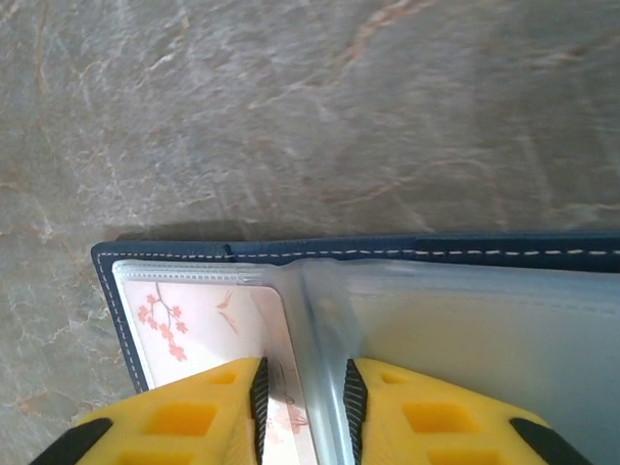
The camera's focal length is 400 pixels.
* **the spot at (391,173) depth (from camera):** 0.076 metres
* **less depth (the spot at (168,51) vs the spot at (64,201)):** The spot at (168,51)
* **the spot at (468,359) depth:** 0.080 metres
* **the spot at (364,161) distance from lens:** 0.078 metres
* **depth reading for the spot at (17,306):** 0.176 metres
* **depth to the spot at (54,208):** 0.136 metres
